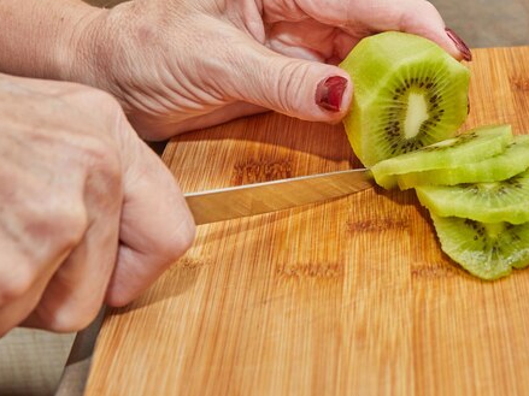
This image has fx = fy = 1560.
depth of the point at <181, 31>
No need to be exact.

The depth is 64 cm.

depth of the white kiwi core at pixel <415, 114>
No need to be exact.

The depth is 62 cm.

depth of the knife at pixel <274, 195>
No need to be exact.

The depth is 60 cm.

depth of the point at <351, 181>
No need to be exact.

The depth is 62 cm.

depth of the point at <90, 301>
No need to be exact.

The depth is 53 cm.

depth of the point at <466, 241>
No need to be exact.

The depth is 58 cm.

